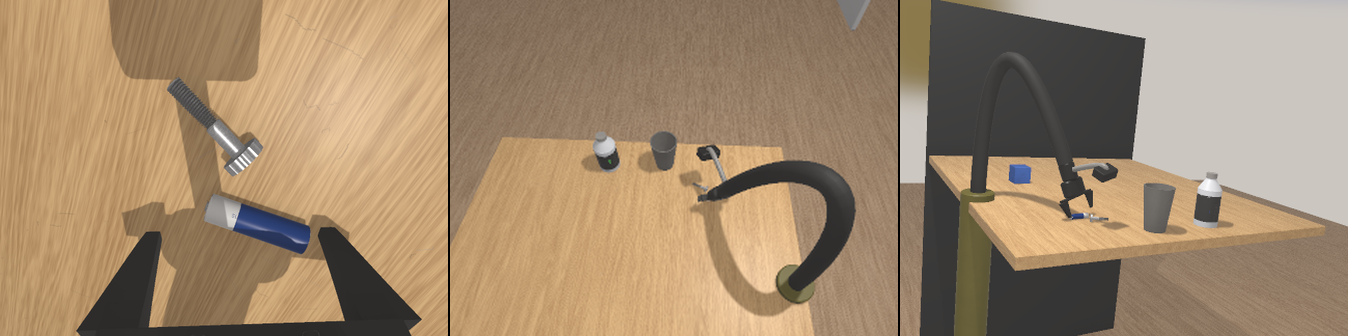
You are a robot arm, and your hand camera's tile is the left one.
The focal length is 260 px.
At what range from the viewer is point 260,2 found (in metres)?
0.105

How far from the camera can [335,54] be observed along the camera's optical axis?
0.107 metres

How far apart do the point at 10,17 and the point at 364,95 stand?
0.165 metres

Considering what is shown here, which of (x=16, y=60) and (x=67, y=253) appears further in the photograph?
(x=67, y=253)

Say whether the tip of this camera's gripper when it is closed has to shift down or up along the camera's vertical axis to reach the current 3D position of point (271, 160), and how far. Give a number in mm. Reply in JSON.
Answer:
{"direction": "up", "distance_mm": 34}

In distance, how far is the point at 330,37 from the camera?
0.105 metres

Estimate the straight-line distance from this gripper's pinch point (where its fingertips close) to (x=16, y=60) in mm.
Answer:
139

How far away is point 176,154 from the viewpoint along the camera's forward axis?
0.436 feet

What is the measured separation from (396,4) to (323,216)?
92 mm

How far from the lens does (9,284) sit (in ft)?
0.612

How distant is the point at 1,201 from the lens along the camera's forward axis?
0.163 metres

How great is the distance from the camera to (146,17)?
114 millimetres

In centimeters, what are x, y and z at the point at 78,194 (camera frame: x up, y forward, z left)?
(-1.5, 15.1, 8.3)

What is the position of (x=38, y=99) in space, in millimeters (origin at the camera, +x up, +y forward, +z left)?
(35, 136, 96)

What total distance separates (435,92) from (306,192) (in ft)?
0.214

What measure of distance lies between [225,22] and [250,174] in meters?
0.068

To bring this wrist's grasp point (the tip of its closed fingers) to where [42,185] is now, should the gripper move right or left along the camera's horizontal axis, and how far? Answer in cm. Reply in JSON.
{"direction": "left", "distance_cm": 11.3}

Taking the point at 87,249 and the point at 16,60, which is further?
the point at 87,249

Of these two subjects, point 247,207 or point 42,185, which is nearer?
point 247,207

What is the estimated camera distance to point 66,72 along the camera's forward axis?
0.421 feet

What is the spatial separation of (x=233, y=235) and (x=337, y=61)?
0.097 meters

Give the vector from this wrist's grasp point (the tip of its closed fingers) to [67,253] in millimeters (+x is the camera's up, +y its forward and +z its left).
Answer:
(-24, 44, 107)

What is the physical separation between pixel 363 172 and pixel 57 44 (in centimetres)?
15.4

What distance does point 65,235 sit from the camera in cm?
16.3

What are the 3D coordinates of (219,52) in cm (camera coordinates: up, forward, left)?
(5.0, 11.4, 0.2)
